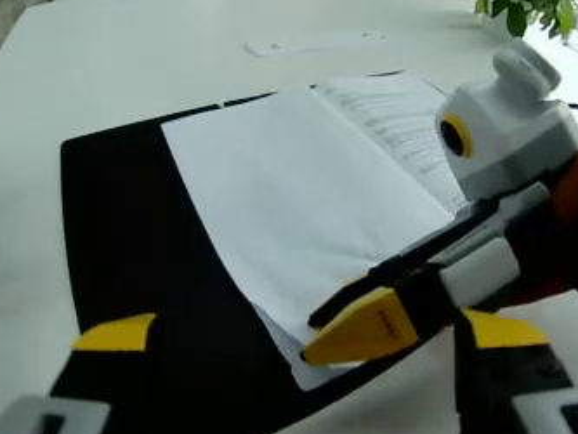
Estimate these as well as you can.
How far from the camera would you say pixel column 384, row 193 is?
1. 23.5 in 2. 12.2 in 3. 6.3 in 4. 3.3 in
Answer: 2.
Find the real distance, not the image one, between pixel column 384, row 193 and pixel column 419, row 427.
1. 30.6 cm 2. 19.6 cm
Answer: 2.
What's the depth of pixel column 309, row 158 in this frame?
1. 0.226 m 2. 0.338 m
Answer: 2.
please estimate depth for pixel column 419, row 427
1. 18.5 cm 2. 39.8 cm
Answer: 1.
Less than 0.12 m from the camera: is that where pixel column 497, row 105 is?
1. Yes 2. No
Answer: 2.
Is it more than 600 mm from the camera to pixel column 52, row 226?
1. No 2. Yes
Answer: 1.
